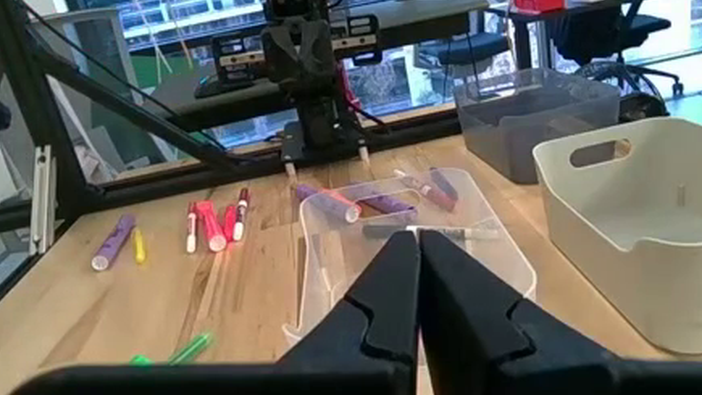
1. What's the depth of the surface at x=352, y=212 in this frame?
about 45.6 cm
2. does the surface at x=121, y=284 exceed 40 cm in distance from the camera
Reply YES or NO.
YES
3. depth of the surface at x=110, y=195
about 75.8 cm
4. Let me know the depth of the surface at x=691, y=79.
about 347.1 cm
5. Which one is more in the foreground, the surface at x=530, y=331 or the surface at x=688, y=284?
the surface at x=530, y=331
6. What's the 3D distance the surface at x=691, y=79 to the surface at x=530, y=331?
about 421.5 cm
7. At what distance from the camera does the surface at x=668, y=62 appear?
about 366.0 cm
